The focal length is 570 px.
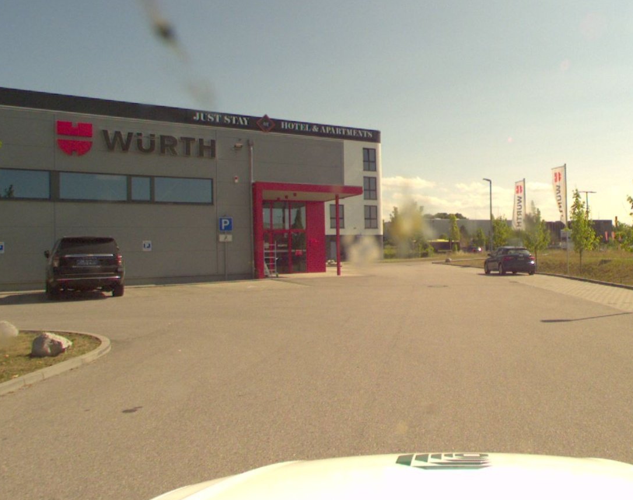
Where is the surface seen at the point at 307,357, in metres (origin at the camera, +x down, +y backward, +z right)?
(1.45, -7.97, -0.04)

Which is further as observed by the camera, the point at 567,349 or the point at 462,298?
the point at 462,298

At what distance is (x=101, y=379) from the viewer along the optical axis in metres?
7.35

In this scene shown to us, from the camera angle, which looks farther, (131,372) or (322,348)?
(322,348)

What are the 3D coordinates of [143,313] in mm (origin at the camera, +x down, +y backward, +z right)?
(1494, -14689, -3896)

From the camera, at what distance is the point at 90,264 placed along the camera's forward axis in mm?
18808

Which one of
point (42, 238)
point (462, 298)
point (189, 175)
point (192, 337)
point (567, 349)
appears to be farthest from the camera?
point (189, 175)

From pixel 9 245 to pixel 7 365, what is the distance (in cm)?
1667

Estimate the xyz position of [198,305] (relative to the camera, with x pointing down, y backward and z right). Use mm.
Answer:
(1456, -16126, -2910)

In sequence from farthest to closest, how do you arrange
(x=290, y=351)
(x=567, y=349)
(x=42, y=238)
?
(x=42, y=238) → (x=290, y=351) → (x=567, y=349)

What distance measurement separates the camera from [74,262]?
18.5 meters

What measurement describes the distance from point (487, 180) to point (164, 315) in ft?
91.5

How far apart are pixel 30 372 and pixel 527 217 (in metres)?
35.6

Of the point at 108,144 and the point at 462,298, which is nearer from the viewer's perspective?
the point at 462,298

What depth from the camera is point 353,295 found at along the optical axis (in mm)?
17310

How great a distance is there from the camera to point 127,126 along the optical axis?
25118mm

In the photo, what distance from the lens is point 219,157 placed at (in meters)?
26.5

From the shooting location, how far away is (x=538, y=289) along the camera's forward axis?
675 inches

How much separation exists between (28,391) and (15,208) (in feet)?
60.8

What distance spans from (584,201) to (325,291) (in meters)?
20.3

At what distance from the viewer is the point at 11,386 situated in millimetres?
7098

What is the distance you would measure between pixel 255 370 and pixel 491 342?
3499mm

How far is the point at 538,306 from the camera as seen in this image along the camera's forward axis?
12.6 m
